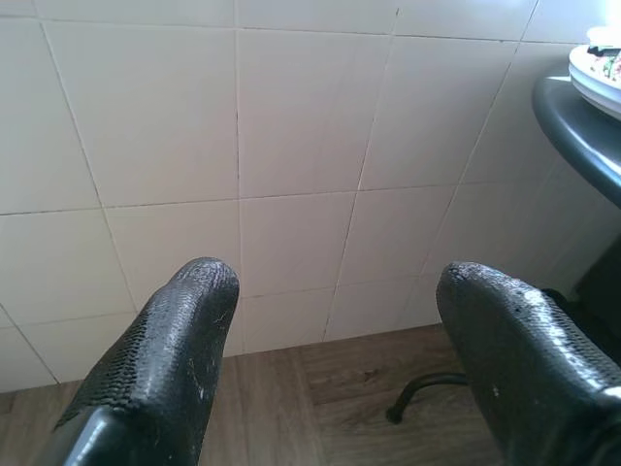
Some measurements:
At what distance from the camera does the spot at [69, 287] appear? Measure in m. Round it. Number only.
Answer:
0.65
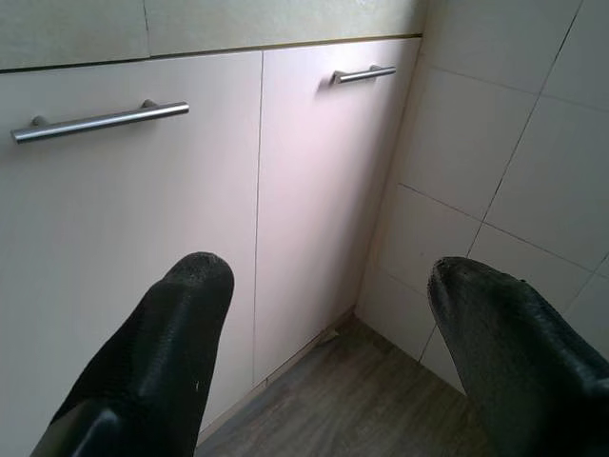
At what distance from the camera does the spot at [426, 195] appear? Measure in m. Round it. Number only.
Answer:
0.82
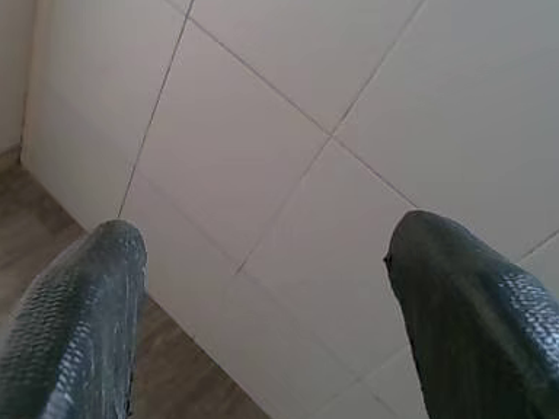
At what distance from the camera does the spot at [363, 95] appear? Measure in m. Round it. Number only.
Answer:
0.53
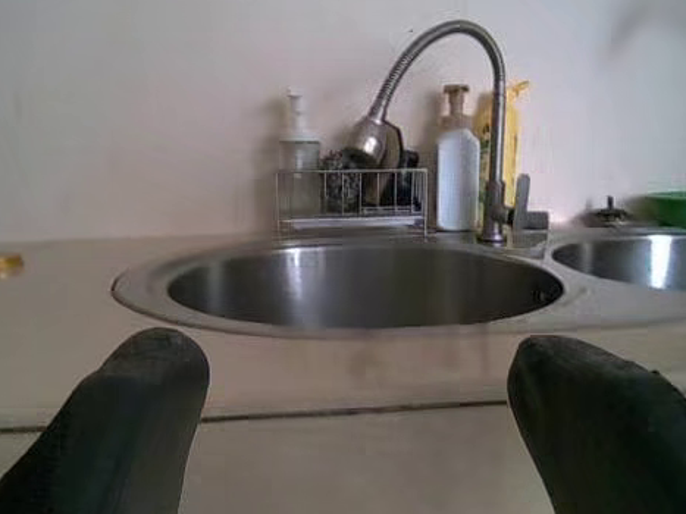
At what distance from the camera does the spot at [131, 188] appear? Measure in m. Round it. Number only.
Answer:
0.80
